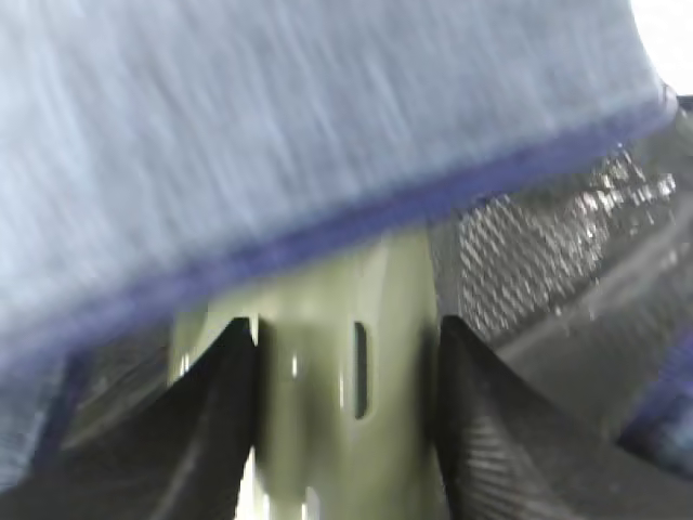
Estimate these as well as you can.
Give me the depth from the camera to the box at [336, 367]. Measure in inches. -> Roughly 3.5 inches
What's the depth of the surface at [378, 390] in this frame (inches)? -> Roughly 3.6 inches
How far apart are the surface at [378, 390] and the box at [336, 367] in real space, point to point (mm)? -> Roughly 9 millimetres
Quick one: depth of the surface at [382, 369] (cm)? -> Roughly 9.2 centimetres
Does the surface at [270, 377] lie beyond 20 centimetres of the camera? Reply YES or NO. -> NO
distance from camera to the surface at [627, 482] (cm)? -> Roughly 6.2 centimetres
